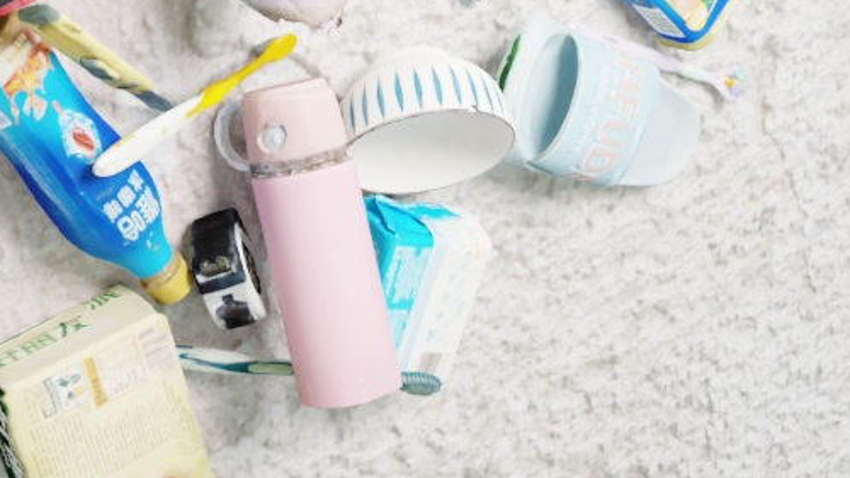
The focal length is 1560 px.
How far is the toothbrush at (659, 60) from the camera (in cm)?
115.5
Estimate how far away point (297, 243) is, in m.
0.935
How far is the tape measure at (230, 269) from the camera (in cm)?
98.1
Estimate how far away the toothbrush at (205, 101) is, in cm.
93.2
